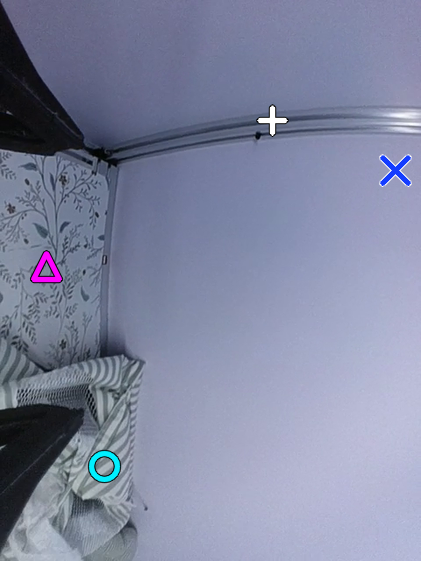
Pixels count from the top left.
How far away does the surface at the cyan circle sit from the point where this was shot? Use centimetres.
35.0 centimetres
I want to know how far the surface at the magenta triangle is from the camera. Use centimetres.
39.7 centimetres
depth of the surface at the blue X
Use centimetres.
36.1 centimetres
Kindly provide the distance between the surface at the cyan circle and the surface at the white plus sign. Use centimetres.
57.3 centimetres
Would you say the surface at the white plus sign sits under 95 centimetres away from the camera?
yes
